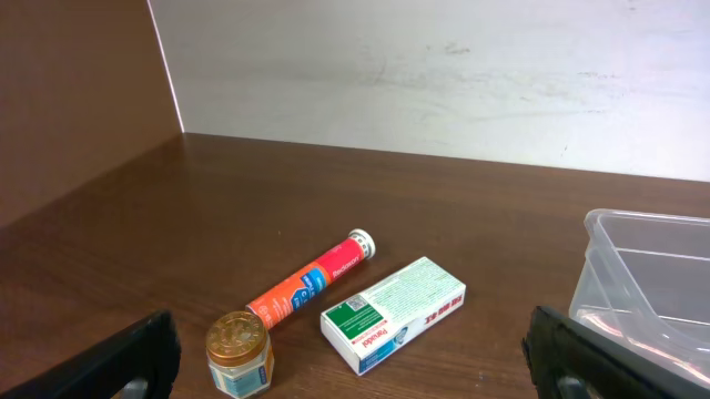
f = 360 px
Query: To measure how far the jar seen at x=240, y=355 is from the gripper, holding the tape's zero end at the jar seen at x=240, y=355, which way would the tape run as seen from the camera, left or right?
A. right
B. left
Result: A.
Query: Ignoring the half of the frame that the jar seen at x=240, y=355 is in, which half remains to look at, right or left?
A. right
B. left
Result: A.
